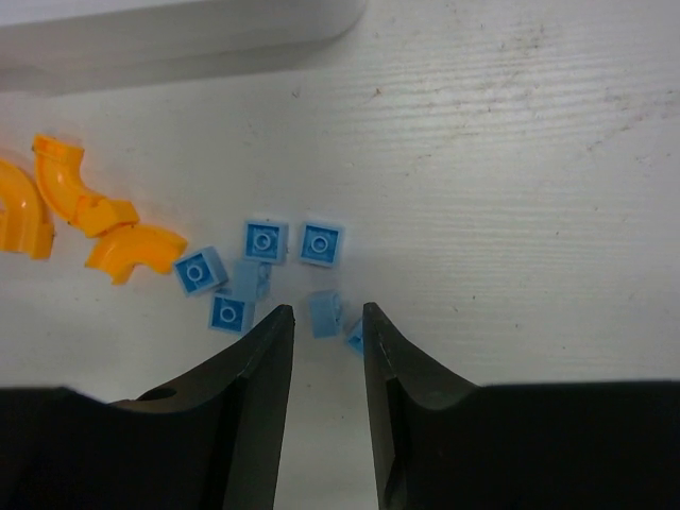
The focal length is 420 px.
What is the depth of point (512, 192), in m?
0.166
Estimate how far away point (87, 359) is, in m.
0.195
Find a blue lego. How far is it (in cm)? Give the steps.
Location: (202, 271)
Edge pixels: (180, 280), (221, 262)
Size in pixels = √((221 - 180)² + (280 - 262)²) = 45 px
Actual size ≈ 1.8 cm
Distance = focal length · actual size / size in pixels = 420 · 1.8 / 45 = 16.8 cm
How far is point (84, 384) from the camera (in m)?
0.197
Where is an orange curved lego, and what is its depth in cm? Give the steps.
Location: (131, 244)
Edge pixels: (85, 264), (185, 240)
Size in pixels = √((185 - 85)² + (264 - 240)²) = 103 px
Actual size ≈ 4.5 cm
Distance = focal length · actual size / size in pixels = 420 · 4.5 / 103 = 18.3 cm
